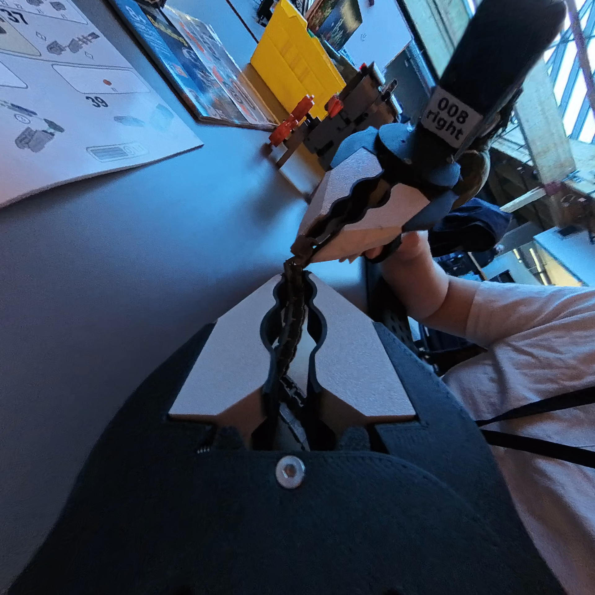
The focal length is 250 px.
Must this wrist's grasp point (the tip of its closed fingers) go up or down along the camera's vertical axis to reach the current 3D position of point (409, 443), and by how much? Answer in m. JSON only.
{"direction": "down", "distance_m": 0.048}

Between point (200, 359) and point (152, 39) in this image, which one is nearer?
point (200, 359)

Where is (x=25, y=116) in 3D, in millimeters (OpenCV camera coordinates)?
(-131, -87, 120)

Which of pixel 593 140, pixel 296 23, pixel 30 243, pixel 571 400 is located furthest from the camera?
pixel 593 140

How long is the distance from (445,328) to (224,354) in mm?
416

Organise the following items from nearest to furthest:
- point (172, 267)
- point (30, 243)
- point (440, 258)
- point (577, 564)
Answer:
point (30, 243) < point (172, 267) < point (577, 564) < point (440, 258)

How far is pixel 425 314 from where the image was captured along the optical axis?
1.299ft

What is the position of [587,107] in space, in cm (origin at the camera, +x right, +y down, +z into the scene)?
(550.7, -360.4, 474.7)

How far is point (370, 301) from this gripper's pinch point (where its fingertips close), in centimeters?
22.5

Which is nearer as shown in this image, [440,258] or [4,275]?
[4,275]

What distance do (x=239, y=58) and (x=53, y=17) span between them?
0.341 m

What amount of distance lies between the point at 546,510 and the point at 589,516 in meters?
0.029

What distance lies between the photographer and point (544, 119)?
4486mm

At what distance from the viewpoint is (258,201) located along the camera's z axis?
0.259m

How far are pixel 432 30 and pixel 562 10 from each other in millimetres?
6801

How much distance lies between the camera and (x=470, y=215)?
3.601ft

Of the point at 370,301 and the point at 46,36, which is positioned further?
the point at 370,301

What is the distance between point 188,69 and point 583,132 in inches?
318.42

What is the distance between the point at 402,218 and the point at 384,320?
7.05 inches

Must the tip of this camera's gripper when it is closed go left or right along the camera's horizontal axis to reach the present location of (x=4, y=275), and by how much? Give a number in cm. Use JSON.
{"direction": "left", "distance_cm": 11.0}

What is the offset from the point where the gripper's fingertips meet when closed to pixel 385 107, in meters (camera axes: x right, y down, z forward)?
(0.103, -0.207, 0.137)

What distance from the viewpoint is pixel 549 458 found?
0.261 m

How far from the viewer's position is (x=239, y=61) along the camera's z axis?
1.363 ft

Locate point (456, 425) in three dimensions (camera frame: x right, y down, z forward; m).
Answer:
(0.039, 0.032, 0.062)

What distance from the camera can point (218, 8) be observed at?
46.7cm

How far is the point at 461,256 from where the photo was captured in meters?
4.678

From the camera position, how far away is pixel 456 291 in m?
0.384
